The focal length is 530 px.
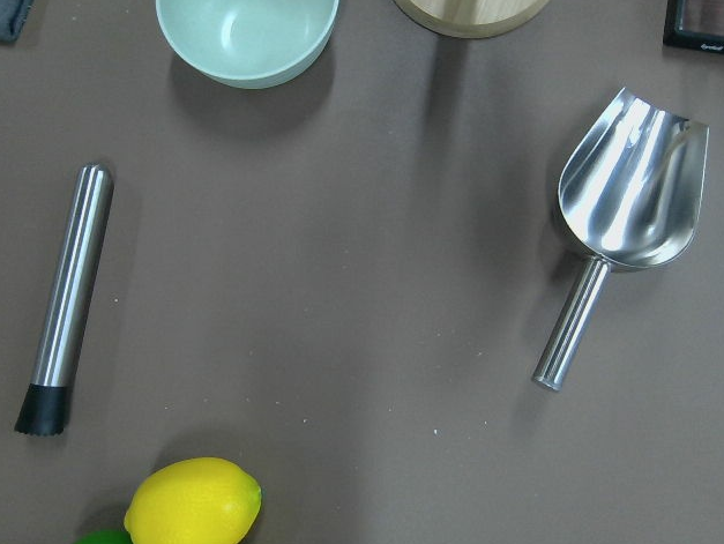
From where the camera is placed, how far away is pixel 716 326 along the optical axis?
39.4cm

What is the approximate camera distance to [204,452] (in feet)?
1.313

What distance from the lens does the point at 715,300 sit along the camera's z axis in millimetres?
396

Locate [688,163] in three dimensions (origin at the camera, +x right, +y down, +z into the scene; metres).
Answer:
(0.237, -0.079, 0.386)

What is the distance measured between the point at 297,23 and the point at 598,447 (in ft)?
1.315

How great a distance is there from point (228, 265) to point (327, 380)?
0.389 ft

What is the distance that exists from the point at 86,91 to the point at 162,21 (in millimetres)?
110

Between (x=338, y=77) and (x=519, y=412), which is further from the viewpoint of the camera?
(x=338, y=77)

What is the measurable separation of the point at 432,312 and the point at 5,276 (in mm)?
342

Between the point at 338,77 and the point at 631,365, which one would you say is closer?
the point at 631,365

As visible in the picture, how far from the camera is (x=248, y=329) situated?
41.0 cm

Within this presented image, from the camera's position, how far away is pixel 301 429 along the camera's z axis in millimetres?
399

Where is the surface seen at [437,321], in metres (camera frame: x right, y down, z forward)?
(0.057, 0.038, 0.404)

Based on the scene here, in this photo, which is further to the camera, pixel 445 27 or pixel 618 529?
pixel 445 27

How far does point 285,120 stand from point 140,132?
120 millimetres

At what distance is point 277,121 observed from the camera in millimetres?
430

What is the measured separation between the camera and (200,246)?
0.420m

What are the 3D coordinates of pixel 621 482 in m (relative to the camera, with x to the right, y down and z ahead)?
(0.187, 0.151, 0.383)

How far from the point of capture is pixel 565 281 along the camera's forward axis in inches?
15.88

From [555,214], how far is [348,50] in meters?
0.212

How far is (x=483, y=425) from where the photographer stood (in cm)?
39.3
